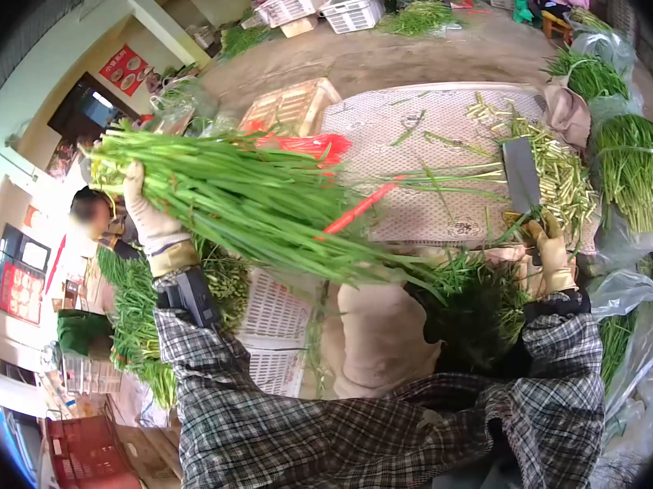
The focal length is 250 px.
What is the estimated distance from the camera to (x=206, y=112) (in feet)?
5.739

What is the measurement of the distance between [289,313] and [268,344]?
0.125m

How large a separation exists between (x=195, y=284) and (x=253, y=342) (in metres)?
0.449

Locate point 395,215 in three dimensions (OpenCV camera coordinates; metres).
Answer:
(0.142, -0.061, 0.502)

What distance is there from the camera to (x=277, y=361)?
28.94 inches

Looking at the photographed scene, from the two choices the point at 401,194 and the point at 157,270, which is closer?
the point at 157,270

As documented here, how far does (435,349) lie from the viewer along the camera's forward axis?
0.479m

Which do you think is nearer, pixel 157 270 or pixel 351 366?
pixel 157 270

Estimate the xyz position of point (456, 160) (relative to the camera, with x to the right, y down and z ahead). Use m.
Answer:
(0.287, -0.187, 0.481)

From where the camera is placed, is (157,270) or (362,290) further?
(362,290)

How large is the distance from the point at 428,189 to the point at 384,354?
0.339m

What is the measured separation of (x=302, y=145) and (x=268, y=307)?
0.474 m

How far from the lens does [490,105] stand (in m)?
0.494

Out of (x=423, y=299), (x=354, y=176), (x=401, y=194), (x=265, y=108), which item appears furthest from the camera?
(x=265, y=108)

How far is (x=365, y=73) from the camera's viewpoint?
49.55 inches

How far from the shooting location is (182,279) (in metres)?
0.256

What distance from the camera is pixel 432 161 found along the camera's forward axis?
0.507 meters

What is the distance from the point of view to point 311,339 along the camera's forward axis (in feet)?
2.847

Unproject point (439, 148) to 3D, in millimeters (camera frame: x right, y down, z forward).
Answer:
(261, -225, 513)

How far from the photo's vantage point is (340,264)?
344 millimetres

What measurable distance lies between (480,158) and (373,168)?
0.257 metres

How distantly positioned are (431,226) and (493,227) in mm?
128

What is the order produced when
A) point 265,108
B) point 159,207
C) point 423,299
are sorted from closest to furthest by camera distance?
point 159,207 → point 423,299 → point 265,108
